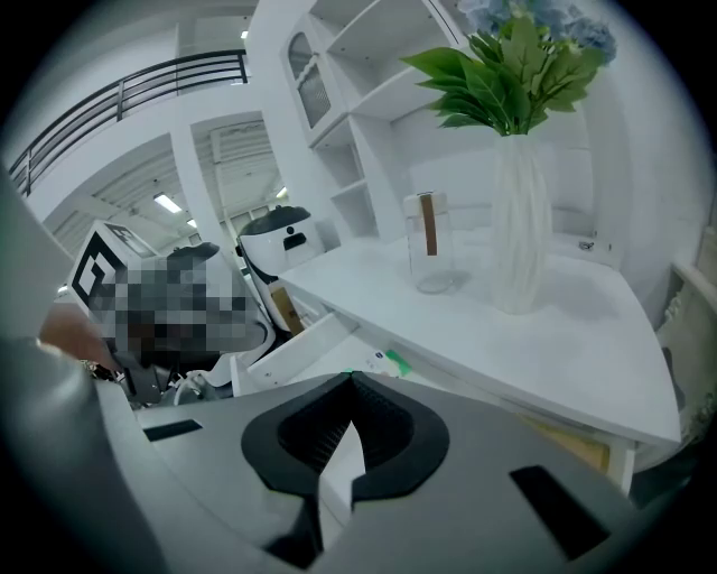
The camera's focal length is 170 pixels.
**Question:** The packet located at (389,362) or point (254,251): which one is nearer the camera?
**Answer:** the packet located at (389,362)

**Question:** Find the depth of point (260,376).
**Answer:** around 31.1 cm

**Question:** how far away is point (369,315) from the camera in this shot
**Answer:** around 27.0 cm

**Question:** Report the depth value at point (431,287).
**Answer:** around 26.7 cm

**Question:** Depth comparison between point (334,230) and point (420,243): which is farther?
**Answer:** point (334,230)

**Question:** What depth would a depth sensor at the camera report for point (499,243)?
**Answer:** around 16.2 cm

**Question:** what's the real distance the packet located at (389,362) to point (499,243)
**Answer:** around 26.6 cm

